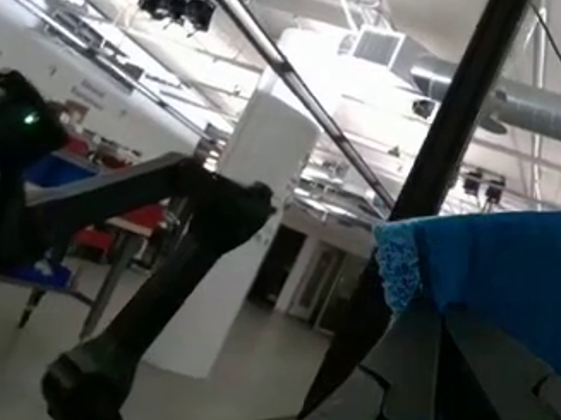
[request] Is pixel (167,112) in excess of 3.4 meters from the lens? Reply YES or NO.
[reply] YES.
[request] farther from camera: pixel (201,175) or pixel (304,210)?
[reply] Pixel (304,210).
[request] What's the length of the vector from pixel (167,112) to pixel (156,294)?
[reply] 5.20 meters.
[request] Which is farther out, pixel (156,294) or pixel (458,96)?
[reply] Pixel (156,294).
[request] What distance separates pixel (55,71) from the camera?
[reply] 5.44 meters.
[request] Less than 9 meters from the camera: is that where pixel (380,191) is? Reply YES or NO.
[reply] YES.
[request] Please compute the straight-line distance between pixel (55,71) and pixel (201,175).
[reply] 5.30 meters.
